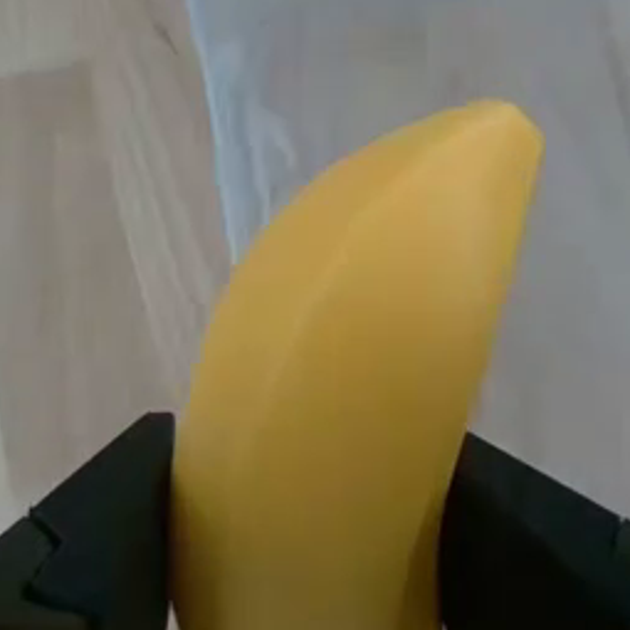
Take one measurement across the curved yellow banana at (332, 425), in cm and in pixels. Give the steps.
True size: about 2.6 cm
Opposite edges: (186, 412), (461, 438)
Size in the image = sqrt((461 - 186)^2 + (438 - 412)^2) = 276 px
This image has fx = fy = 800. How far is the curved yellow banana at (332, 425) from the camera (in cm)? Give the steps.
Distance = focal length * true size / size in the image = 800 * 2.6 / 276 = 7.5 cm
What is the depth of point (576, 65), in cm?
21.0
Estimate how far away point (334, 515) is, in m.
0.072
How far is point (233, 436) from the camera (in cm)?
7.1
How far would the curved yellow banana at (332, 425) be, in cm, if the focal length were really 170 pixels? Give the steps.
Distance = focal length * true size / size in the image = 170 * 2.6 / 276 = 1.6 cm
